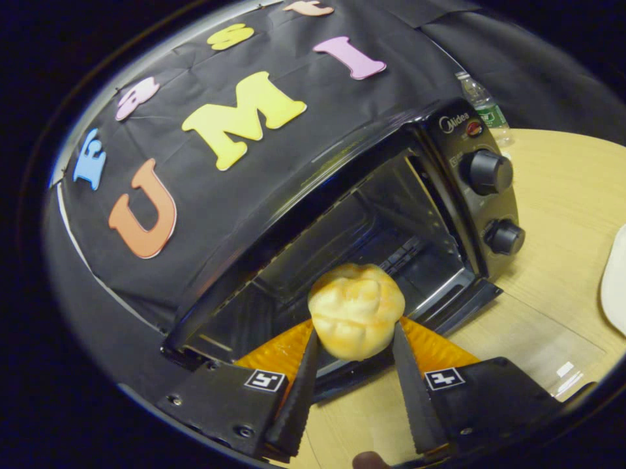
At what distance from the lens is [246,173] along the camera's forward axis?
0.612 m

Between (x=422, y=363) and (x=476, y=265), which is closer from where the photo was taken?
(x=422, y=363)

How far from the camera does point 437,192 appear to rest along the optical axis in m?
0.126

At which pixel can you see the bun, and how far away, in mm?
(357, 320), 111 mm

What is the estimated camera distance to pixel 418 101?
543mm

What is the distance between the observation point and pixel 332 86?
543 millimetres

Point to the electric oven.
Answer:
[353, 215]

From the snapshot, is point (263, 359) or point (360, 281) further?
point (360, 281)

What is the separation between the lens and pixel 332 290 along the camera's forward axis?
0.125 metres

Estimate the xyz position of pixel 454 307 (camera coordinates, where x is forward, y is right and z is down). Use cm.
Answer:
(16.4, 14.1, 8.7)

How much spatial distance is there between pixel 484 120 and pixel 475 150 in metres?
0.377

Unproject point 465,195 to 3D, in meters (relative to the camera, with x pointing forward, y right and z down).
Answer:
(0.116, 0.107, -0.034)

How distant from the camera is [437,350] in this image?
0.075m

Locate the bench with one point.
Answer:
(561, 195)

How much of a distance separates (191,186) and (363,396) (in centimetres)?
72.8

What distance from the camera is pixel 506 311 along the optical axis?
123mm

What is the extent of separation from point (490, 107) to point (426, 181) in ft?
1.302

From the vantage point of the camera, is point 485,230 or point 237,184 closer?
point 485,230

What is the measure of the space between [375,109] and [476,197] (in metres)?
0.644

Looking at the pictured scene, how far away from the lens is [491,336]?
0.390 ft
